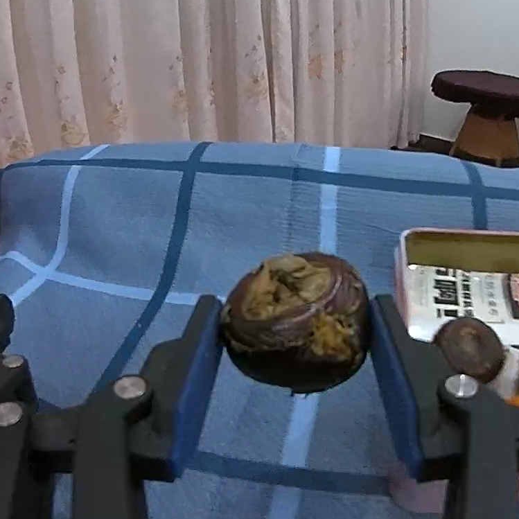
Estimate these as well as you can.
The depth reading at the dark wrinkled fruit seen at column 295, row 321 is 4.0in.
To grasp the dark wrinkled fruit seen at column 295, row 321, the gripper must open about 1.5in.
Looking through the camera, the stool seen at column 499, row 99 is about 67.4in away.
